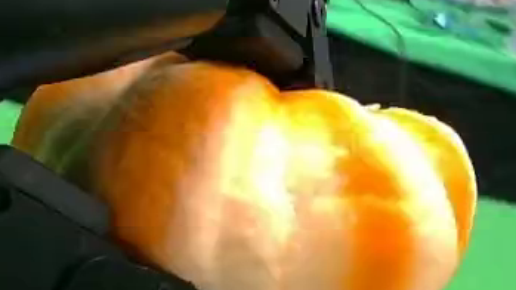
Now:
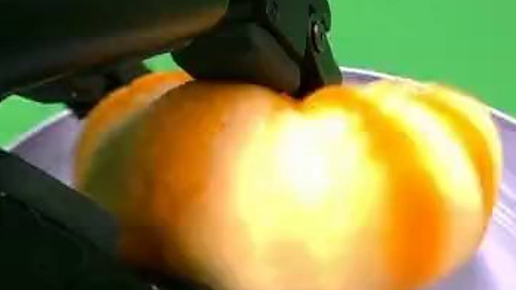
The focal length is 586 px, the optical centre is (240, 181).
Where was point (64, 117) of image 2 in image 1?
out of view
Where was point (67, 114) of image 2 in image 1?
out of view
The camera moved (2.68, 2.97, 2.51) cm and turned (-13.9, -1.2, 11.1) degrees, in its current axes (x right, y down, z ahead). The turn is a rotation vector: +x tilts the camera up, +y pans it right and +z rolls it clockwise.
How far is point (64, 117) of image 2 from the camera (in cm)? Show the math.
In image 1: out of view, so can't triangulate
Depth by eye ≈ 19.8 cm
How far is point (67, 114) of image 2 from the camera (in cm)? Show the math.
In image 1: out of view, so can't triangulate
Depth by eye ≈ 19.9 cm
